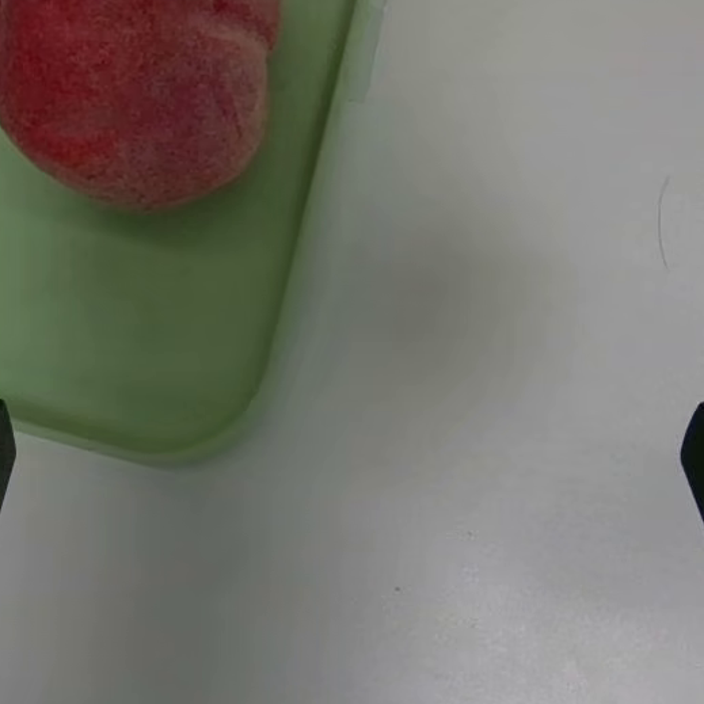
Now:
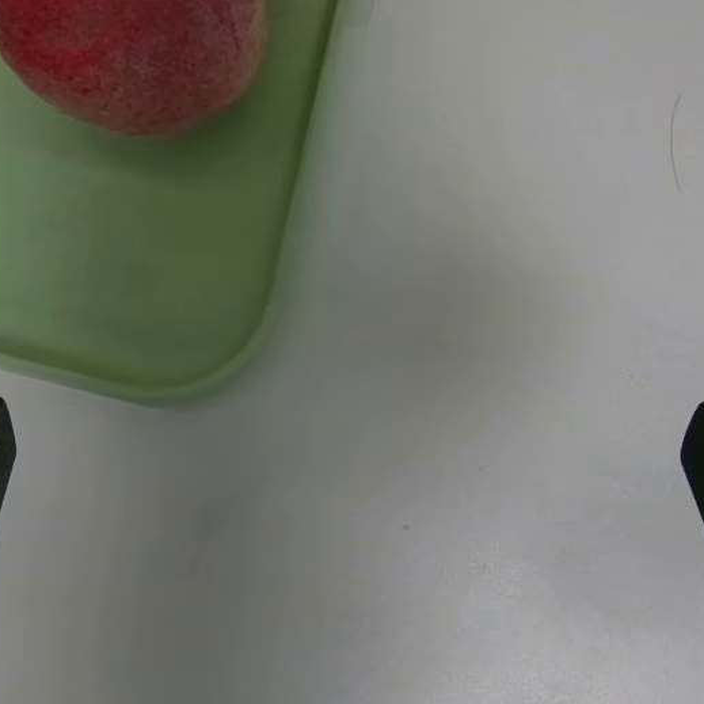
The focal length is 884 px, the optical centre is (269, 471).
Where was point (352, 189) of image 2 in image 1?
[349, 261]
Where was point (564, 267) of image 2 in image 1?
[556, 342]
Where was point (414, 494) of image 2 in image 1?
[406, 559]
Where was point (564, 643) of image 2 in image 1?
out of view
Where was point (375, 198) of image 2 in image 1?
[371, 271]
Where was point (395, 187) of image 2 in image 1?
[391, 261]
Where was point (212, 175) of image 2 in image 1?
[212, 245]
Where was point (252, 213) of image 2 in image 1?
[251, 283]
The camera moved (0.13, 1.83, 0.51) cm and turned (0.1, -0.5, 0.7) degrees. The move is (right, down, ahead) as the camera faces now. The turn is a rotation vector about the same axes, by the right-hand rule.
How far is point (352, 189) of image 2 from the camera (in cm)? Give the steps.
In image 1: (349, 261)
Lens distortion: small
Without the rotation = (349, 261) rotated by (-0.1, 0.5, -0.7) degrees = (354, 261)
Disparity in y = 261 - 189 = 72 px
Pixels from centre = 261 - 471 = -210 px
Depth = (focal length * move down - pixels from centre * move ahead) / disparity = (884 * 1.83 - (-210) * 0.51) / 72 = (1617.72 - (-107.1)) / 72 = 1724.82 / 72 = 24.0 cm
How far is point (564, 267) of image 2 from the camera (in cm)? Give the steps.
In image 1: (556, 342)
Lens distortion: small
Without the rotation = (556, 342) rotated by (-0.1, 0.5, -0.7) degrees = (563, 340)
Disparity in y = 340 - 267 = 73 px
Pixels from centre = 340 - 471 = -131 px
Depth = (focal length * move down - pixels from centre * move ahead) / disparity = (884 * 1.83 - (-131) * 0.51) / 73 = (1617.72 - (-66.81)) / 73 = 1684.53 / 73 = 23.1 cm
